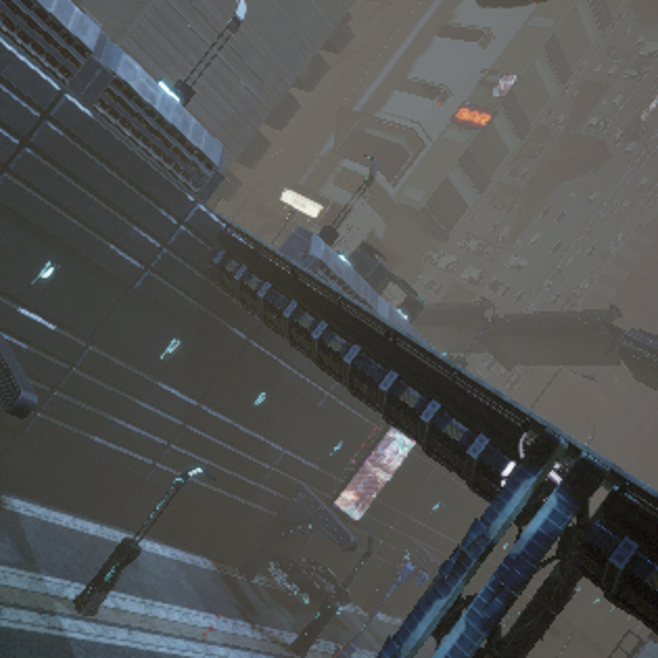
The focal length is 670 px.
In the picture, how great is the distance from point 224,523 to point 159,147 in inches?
706

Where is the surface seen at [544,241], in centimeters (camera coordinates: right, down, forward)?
(2017, -904, 6952)

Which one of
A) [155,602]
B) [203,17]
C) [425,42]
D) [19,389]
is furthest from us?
[425,42]

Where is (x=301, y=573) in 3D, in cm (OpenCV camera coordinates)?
(-161, 1114, 3348)

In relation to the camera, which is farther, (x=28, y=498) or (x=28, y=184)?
(x=28, y=498)

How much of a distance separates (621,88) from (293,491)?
55.7 metres

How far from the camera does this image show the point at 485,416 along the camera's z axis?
1586 cm

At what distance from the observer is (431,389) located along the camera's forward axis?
55.6 feet

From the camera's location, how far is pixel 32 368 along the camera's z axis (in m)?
20.5

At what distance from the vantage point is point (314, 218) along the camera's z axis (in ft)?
184

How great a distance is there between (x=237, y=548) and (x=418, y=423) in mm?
18551

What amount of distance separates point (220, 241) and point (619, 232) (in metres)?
60.0

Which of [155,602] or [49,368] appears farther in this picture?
[155,602]

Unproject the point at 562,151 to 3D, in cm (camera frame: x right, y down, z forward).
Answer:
(2332, -1868, 7243)

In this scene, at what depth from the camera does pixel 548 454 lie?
15.2 metres

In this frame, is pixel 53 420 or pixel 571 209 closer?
pixel 53 420

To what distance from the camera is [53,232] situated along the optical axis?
18.7 m

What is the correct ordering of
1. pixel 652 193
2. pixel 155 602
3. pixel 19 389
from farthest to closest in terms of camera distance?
1. pixel 652 193
2. pixel 155 602
3. pixel 19 389

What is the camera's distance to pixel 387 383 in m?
17.4

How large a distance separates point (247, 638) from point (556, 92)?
52.2 metres

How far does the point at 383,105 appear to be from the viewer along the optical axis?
58422mm

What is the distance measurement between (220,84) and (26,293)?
17.8 metres

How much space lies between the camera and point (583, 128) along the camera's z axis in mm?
68203
